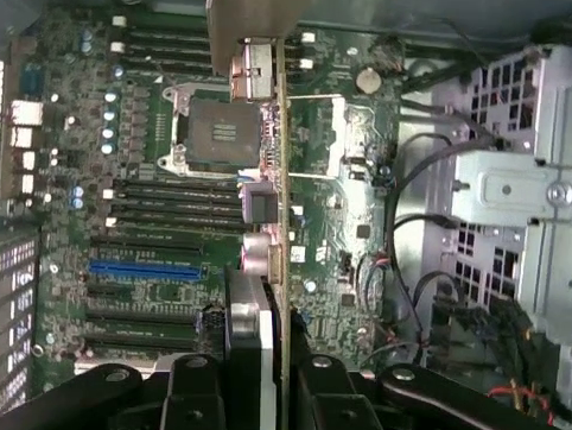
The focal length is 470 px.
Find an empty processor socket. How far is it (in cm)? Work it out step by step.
Location: (214, 126)
Edge pixels: (220, 169), (227, 102)
Apparent size = √((227 − 220)² + (169 − 102)²) = 67 px
Real size ≈ 5.3 cm
Distance = focal length × real size ÷ apparent size = 470 × 5.3 ÷ 67 = 37.2 cm
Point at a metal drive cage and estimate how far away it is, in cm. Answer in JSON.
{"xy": [528, 203], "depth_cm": 30.5}
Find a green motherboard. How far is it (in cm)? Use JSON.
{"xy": [150, 190], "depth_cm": 37.8}
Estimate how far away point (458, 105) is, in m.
0.40
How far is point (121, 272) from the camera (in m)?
0.37
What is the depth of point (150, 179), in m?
0.38
